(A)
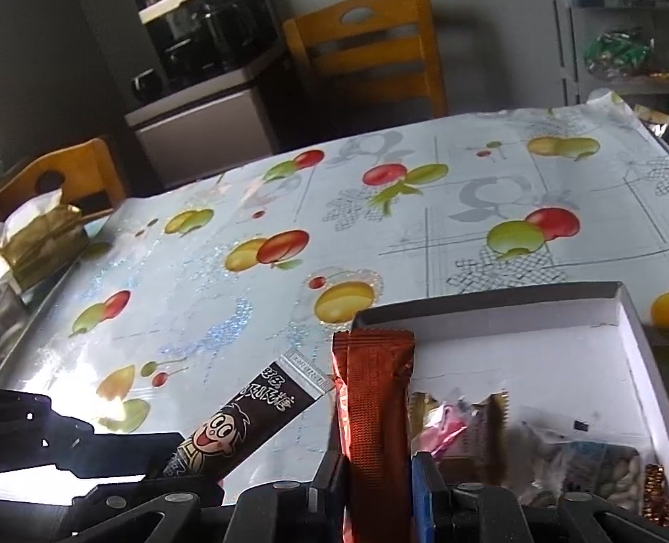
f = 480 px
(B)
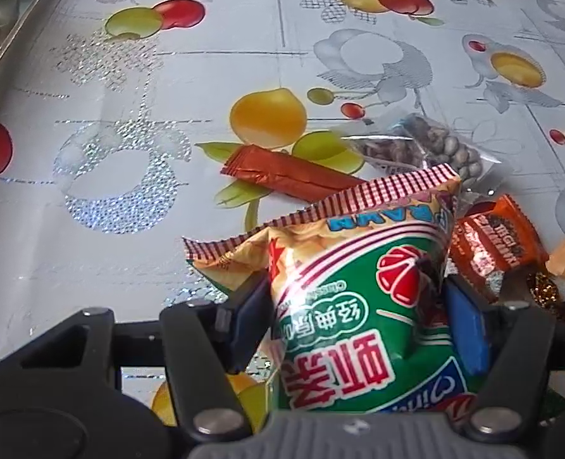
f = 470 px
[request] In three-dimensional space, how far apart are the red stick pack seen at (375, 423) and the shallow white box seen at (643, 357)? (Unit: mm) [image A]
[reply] Around 203 millimeters
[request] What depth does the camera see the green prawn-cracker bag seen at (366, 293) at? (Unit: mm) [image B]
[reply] Around 130 millimeters
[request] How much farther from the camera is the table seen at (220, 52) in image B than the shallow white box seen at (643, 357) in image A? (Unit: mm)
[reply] 104 millimeters
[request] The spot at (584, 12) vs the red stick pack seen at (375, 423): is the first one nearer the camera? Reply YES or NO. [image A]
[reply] NO
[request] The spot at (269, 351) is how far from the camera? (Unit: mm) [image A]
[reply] Around 412 millimeters
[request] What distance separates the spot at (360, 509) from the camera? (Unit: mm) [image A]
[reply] Around 130 millimeters
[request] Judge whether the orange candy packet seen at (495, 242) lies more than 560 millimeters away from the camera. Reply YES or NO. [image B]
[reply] NO
